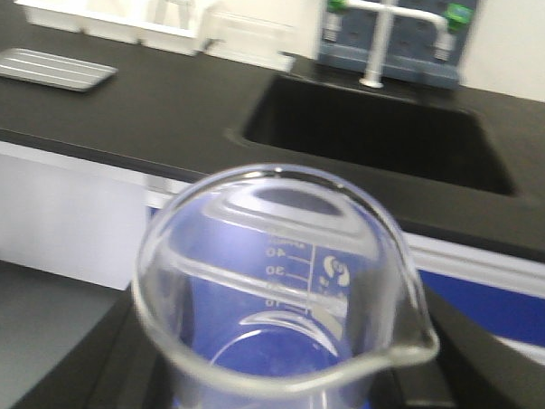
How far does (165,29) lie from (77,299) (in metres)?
0.930

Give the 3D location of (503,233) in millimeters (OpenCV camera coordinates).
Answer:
(353, 43, 694)

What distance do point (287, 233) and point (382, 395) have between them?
0.046m

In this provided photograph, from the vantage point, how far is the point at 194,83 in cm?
101.4

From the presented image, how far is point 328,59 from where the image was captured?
1203 mm

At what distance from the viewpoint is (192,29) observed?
1126mm

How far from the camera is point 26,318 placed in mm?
1423

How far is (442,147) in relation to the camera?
1.080 m

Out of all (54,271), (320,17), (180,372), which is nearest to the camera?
(180,372)

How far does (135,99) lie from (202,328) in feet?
2.806

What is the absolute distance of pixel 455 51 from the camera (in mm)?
1163

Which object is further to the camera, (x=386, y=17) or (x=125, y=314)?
(x=386, y=17)

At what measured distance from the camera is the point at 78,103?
0.848 m

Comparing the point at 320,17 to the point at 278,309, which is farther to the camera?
the point at 320,17

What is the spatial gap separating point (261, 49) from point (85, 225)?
0.639m

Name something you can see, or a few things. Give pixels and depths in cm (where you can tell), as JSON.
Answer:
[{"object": "silver tray", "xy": [48, 68], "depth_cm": 95.0}, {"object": "clear glass vessel", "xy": [176, 6]}, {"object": "empty beaker", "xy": [280, 290]}]

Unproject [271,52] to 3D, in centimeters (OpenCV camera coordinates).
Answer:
(-0.2, -40.5, 118.3)

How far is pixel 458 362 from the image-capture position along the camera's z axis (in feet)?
0.271
